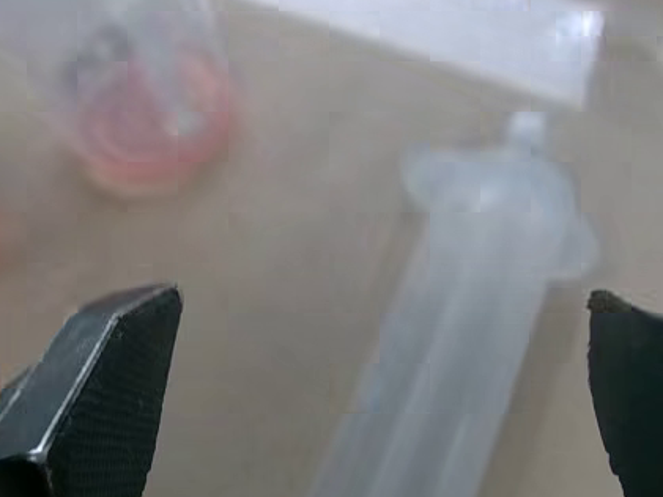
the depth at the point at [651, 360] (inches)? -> Approximately 3.2 inches.
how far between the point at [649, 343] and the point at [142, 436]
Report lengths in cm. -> Approximately 6.9 centimetres.
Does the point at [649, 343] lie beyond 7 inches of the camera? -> No.
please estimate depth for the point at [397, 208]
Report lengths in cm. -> Approximately 19.1 centimetres.
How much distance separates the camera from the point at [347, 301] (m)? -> Approximately 0.173 metres.
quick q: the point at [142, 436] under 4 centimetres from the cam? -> No.
